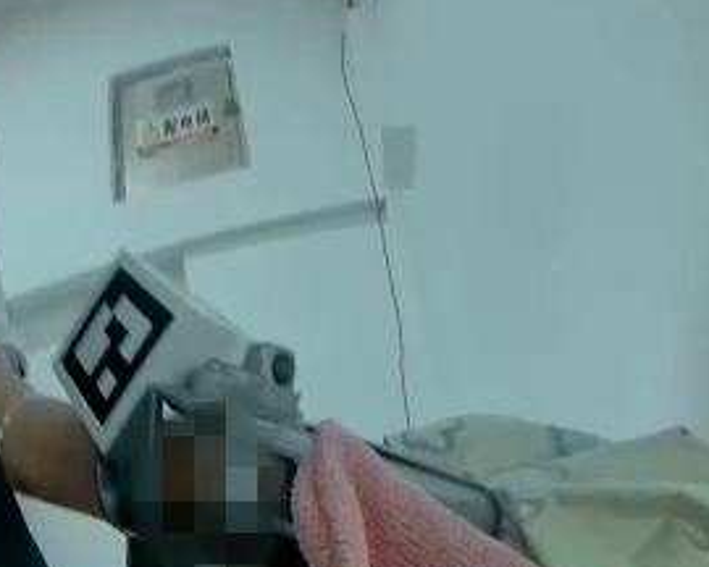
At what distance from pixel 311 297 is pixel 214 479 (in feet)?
3.695

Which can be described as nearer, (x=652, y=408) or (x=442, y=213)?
(x=652, y=408)

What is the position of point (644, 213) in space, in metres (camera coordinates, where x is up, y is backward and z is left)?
(0.107, -0.461, -0.369)

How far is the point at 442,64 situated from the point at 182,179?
2.859ft

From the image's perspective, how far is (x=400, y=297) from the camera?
4.197 ft

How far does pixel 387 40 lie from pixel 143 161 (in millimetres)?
895

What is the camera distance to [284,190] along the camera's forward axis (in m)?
1.278

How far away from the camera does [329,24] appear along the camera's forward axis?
4.834 feet

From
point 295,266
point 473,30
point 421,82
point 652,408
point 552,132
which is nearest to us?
point 652,408

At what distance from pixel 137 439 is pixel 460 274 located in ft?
3.210

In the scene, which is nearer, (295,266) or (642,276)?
(642,276)

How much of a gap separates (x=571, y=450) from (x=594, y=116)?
0.507m

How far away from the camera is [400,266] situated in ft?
4.278

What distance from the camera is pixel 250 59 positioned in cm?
141.9

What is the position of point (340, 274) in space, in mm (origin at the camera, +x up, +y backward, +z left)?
(31, -1277, 45)

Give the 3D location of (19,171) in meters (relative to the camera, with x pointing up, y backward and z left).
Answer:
(0.481, -1.243, 1.214)

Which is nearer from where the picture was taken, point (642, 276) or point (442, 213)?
point (642, 276)

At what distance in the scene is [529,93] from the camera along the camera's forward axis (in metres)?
0.656

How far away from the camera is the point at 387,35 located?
1.251 meters

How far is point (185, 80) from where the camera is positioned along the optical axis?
1.414m

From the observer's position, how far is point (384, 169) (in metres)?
1.267

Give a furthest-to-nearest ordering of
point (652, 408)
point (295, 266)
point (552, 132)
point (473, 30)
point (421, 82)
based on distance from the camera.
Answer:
1. point (295, 266)
2. point (421, 82)
3. point (473, 30)
4. point (552, 132)
5. point (652, 408)

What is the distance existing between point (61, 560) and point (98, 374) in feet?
5.026
